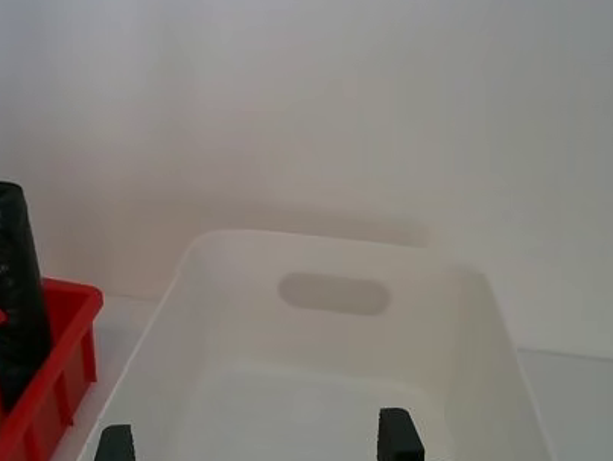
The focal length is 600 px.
How far away from the viewer does the point at [350, 347] sit?
Answer: 44.5 cm.
How far is the point at [271, 29] from where the picture was taken?
Answer: 41.9 cm.
Is distance camera to the point at [321, 58] smaller than 80 cm?
Answer: Yes.
I'm checking: the point at [22, 61] further than 100 cm from the camera?
Answer: No.
How far is the point at [233, 166] to the point at [22, 61]?
Answer: 18.2 cm.
what is distance of the point at [143, 90] to the camera
Answer: 44.7 cm.
What's the z-distance of the point at [233, 166] from the camera?
Answer: 46.9 cm.
